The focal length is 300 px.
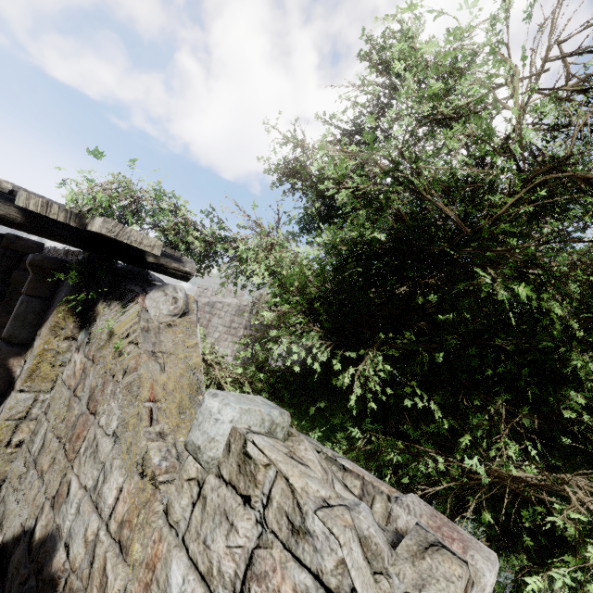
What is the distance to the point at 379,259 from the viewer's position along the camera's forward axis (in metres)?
2.84

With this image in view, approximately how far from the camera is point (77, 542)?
7.96 ft

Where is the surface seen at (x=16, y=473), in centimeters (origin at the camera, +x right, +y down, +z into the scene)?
(-338, 214, 358)

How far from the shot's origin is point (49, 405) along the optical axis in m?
3.87

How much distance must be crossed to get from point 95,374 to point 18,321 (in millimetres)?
1825

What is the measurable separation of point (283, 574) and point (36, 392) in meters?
4.39

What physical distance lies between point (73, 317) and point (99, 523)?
103 inches

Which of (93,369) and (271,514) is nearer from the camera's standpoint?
(271,514)

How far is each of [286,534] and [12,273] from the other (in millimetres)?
9226

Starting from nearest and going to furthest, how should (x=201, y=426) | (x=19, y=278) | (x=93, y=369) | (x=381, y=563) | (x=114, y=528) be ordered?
1. (x=381, y=563)
2. (x=201, y=426)
3. (x=114, y=528)
4. (x=93, y=369)
5. (x=19, y=278)

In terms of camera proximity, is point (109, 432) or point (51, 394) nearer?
point (109, 432)

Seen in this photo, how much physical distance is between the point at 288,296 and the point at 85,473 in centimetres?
269

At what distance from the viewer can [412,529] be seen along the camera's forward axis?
136cm

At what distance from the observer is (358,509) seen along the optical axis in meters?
1.30

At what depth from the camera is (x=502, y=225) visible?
2.45 m

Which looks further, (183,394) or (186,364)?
(186,364)

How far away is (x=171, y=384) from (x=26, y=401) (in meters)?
2.52

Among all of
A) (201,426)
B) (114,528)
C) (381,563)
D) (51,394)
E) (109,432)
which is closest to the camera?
(381,563)

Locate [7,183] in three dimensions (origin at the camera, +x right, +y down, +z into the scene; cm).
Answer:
(-352, -137, 362)

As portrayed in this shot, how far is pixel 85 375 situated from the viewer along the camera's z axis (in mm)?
3598

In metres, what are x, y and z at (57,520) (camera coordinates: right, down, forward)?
(-2.19, 2.05, 2.72)

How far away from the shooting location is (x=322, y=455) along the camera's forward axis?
7.26ft

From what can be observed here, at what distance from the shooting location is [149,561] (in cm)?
150
